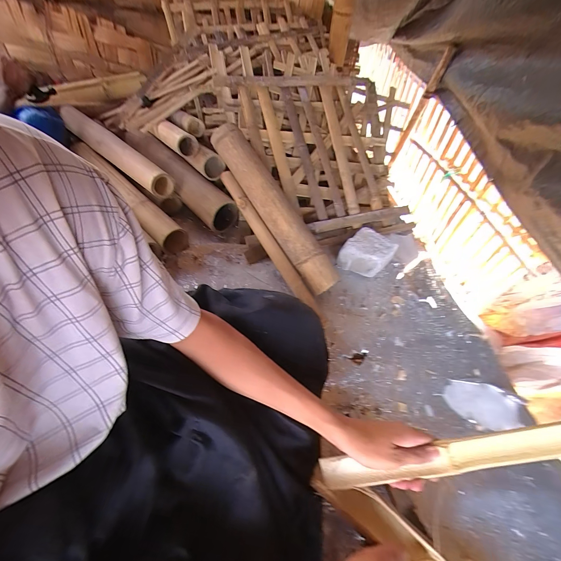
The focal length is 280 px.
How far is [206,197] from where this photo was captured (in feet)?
2.532

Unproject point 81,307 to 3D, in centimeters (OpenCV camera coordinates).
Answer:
(-17.9, 2.4, 25.0)

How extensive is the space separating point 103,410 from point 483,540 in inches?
24.90

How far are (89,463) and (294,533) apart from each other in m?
0.271

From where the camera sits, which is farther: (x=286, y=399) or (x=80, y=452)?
(x=286, y=399)

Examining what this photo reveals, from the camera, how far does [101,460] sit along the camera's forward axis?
12.24 inches

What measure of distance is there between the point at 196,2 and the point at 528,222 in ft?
4.790

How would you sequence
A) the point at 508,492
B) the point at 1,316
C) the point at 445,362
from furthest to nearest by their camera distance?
the point at 445,362 → the point at 508,492 → the point at 1,316

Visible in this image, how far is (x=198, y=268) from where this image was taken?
0.743m

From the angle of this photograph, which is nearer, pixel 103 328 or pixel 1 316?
pixel 1 316

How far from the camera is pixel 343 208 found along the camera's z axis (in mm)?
855

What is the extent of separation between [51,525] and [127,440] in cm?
8.9

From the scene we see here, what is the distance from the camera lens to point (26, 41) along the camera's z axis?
106.8 cm

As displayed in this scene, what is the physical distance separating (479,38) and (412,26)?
691 millimetres

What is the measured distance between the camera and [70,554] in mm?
260

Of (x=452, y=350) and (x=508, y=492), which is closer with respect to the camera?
(x=508, y=492)

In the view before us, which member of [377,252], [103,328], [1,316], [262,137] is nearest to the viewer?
[1,316]

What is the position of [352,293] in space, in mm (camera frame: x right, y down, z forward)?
(196, 35, 758)

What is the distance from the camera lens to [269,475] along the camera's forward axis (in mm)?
390

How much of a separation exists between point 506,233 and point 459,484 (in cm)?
127.1

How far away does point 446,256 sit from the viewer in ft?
5.906

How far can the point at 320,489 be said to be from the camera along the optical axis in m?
0.407

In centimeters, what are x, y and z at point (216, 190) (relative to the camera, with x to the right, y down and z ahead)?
(-18.1, -25.6, 79.1)
